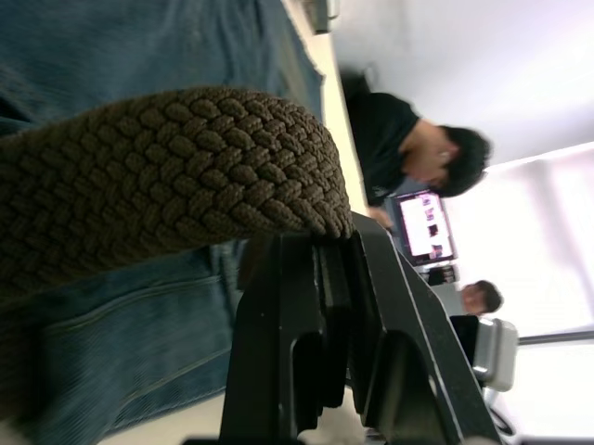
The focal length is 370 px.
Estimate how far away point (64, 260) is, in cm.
7.2
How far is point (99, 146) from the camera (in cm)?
6.8
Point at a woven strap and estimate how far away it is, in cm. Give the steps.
Position in the image: (136, 180)
Opposite edges: (141, 98), (173, 251)
Size in the image = √((173 − 141)² + (251 − 98)²) = 156 px
Physical size ≈ 2.9 cm
Depth = focal length × physical size / size in the image = 370 × 2.9 / 156 = 6.9 cm
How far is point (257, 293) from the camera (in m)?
0.065
